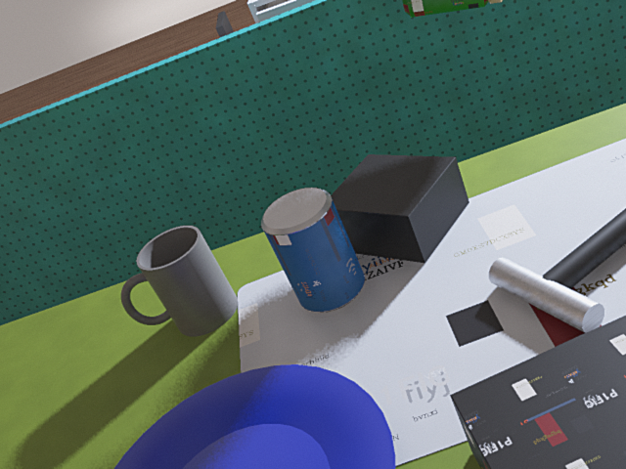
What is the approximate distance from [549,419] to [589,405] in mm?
27

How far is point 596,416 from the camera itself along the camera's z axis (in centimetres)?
45.5

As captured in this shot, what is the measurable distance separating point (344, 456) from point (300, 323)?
19.2cm

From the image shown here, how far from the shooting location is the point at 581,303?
0.589 metres

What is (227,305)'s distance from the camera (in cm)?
79.6

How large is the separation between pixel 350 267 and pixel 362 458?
21.7 centimetres

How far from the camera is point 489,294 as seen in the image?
0.677m

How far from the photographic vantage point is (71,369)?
0.833 m

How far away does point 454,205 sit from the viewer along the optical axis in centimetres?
78.2

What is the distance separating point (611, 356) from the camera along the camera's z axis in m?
0.488

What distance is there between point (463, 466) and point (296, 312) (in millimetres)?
273

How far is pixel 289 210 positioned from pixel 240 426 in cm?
20.8

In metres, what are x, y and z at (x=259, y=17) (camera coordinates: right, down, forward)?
(-0.133, -0.542, 1.825)

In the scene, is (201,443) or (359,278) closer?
(201,443)

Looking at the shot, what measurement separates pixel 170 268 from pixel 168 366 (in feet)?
0.356

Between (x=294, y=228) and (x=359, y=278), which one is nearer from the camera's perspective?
(x=294, y=228)

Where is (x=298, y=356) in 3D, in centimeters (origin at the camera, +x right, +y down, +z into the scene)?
(-1.4, 11.8, 70.7)

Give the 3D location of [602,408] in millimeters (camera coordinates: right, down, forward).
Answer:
(183, 111, 458)

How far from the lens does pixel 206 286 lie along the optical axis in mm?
771

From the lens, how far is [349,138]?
117.6cm
